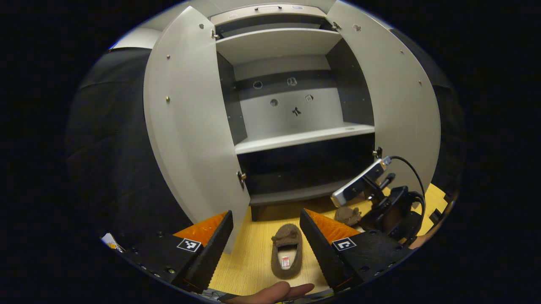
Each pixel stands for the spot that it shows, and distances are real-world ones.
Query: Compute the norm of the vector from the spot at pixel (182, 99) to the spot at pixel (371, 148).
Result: approximately 22 in
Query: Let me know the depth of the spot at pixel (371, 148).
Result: approximately 15 in
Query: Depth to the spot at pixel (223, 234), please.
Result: approximately 4 in
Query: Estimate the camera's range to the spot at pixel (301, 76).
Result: approximately 23 in
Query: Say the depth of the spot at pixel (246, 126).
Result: approximately 25 in
